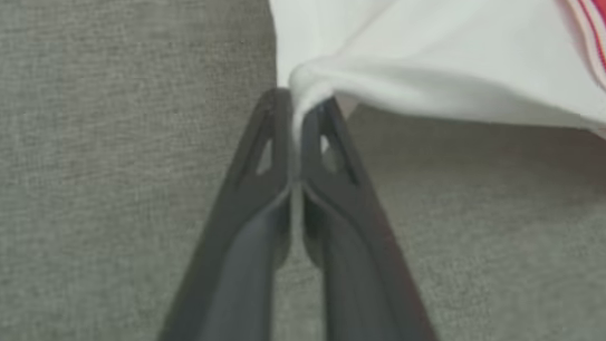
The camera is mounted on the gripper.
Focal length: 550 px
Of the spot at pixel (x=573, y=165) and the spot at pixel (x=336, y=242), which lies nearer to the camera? Going with the spot at pixel (x=336, y=242).
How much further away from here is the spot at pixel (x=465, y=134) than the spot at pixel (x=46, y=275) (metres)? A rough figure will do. Something like 0.04 m.
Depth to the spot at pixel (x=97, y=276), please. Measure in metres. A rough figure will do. It's 0.14 m away.
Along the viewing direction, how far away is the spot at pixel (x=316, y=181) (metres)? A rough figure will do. Estimated at 0.08 m.
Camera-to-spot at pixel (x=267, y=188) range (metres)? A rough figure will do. The camera is 0.08 m from the spot at pixel (x=267, y=188).
